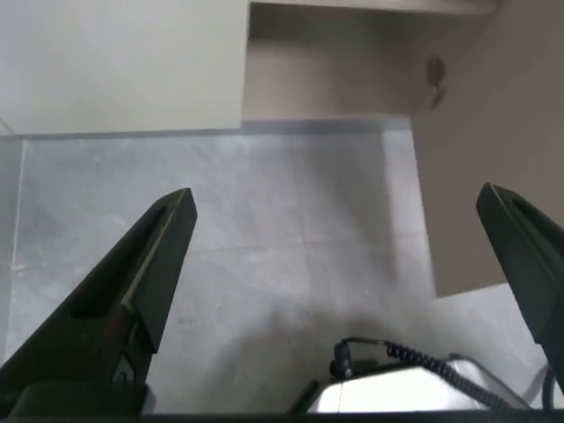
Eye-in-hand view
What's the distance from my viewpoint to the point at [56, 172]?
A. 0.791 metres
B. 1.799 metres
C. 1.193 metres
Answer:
A.
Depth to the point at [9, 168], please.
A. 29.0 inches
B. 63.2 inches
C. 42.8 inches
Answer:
A.
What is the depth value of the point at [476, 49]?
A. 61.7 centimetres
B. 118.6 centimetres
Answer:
A.
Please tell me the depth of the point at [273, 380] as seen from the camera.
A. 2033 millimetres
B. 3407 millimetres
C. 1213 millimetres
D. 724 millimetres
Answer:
D.
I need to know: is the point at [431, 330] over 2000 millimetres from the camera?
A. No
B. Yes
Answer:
A.
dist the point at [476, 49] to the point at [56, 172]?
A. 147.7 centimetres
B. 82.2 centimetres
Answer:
B.
